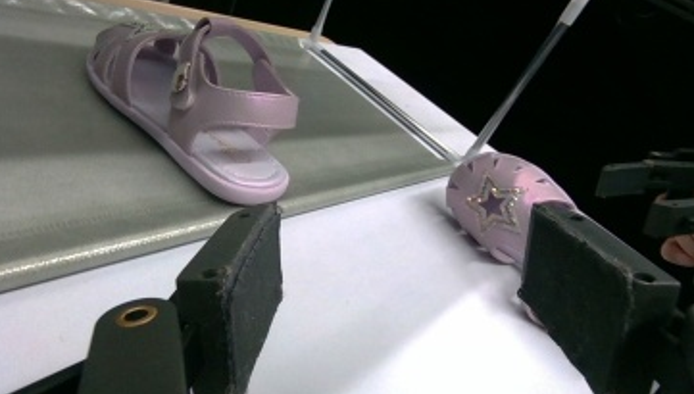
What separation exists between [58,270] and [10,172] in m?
0.063

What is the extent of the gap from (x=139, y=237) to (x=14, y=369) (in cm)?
6.5

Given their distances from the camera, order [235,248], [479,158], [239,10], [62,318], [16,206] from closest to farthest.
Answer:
[235,248]
[62,318]
[16,206]
[479,158]
[239,10]

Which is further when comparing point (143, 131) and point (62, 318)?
point (143, 131)

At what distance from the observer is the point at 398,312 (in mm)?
231

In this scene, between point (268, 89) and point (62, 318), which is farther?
point (268, 89)

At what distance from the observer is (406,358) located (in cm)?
20.7

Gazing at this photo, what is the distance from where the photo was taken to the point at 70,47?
295 mm

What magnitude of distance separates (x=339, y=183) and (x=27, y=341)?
7.69 inches

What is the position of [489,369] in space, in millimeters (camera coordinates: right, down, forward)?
(79, 96, 224)

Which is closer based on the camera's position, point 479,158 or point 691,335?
point 691,335

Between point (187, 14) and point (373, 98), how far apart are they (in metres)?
0.213

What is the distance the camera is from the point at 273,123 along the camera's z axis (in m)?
0.217

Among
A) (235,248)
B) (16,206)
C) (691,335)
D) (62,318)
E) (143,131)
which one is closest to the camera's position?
(691,335)

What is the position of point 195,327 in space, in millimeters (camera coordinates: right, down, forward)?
(-25, 22, 69)

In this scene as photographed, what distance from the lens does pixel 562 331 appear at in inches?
3.30

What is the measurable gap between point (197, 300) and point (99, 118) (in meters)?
0.224

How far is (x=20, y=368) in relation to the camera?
138 millimetres

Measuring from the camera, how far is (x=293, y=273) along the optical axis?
0.221 m

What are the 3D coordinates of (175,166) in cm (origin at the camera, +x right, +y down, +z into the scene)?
(-9.7, -1.8, 24.3)

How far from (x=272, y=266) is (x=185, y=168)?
0.515 feet

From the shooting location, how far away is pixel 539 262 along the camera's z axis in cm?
9.2

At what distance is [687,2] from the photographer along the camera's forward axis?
96.9 cm
